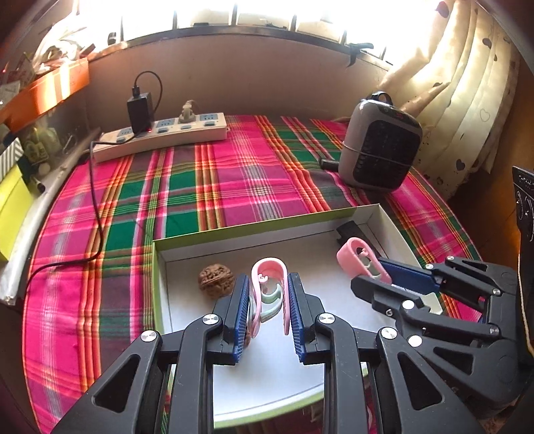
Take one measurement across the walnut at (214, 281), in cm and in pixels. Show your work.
Real span ≈ 2.9 cm
Edges: (199, 288), (233, 273)
Apparent span = √((233 − 199)² + (288 − 273)²) = 37 px
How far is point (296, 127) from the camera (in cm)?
40.3
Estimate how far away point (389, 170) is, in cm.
25.0
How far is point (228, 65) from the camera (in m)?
0.364
